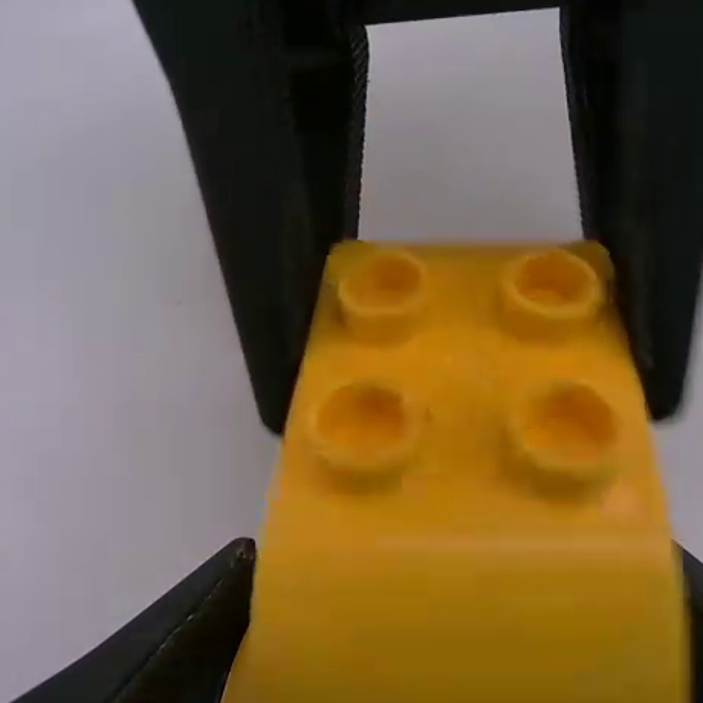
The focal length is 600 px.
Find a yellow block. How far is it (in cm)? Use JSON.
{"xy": [468, 560], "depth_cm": 5.0}
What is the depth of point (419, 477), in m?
0.053
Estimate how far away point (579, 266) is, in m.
0.062
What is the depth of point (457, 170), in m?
0.190
